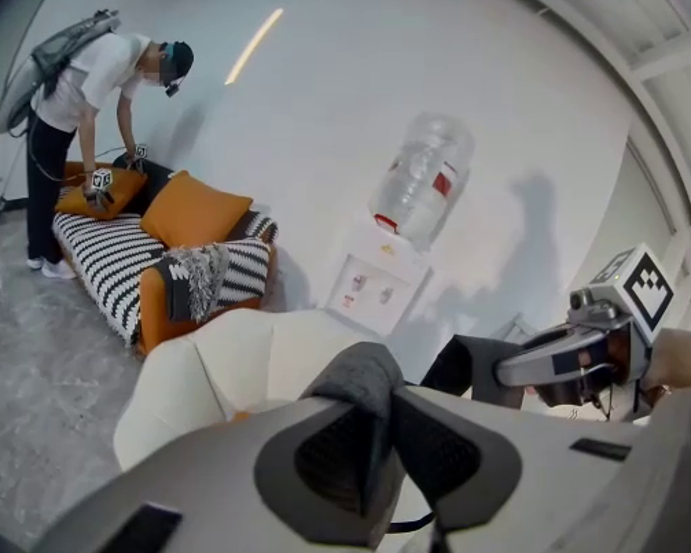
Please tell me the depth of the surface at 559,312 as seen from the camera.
Around 35.2 inches.

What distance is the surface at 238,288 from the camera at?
Around 29.5 inches.

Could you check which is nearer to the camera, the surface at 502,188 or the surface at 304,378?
The surface at 304,378.

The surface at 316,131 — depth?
Around 34.4 inches.

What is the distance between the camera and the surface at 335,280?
Around 28.7 inches.

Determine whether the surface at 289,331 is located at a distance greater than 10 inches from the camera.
Yes.

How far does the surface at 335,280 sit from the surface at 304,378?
Around 13.4 inches.

